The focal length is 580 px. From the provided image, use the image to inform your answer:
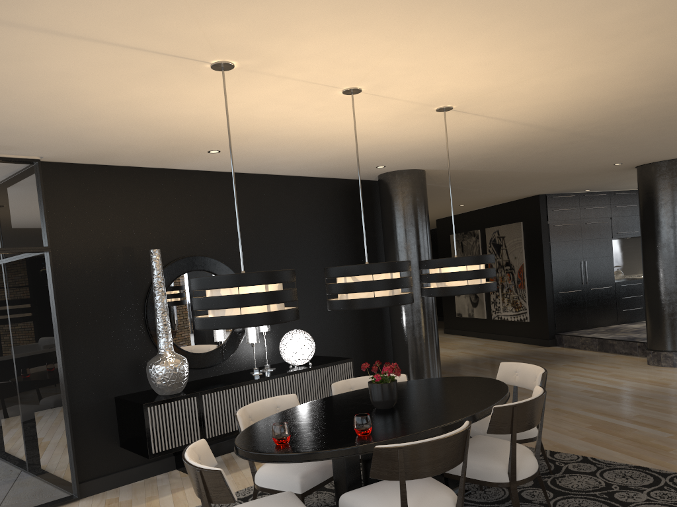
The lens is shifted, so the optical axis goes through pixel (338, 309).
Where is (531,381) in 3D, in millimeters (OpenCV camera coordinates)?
(1463, 552, 4431)

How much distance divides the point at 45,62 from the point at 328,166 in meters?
3.48

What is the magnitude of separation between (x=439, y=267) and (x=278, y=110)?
4.91 feet

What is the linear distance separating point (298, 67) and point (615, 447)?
3895 mm

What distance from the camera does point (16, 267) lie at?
4.48 m

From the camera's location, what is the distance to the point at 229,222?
18.8 feet

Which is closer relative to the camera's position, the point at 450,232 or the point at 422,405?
the point at 422,405

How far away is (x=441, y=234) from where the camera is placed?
13661mm

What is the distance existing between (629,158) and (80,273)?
635 centimetres

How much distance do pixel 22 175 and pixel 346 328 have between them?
3597mm

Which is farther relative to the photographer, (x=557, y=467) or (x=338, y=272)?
(x=557, y=467)

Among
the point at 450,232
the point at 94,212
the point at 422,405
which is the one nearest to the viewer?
the point at 422,405

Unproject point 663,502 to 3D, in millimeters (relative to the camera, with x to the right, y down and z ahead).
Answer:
(2044, 1218, 3671)

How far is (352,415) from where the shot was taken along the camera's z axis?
3.55 metres

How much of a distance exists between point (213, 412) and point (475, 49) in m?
3.41

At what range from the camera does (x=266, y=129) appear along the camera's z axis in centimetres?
426

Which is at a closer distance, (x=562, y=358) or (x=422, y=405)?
(x=422, y=405)

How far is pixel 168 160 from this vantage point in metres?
5.02

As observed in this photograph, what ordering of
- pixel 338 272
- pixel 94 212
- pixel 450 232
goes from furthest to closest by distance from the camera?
pixel 450 232 → pixel 94 212 → pixel 338 272

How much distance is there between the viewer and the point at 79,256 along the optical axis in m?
4.79

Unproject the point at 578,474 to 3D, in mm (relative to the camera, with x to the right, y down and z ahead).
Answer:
(1755, 1211, 4262)

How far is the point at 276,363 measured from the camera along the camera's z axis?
240 inches

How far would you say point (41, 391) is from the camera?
4582 mm
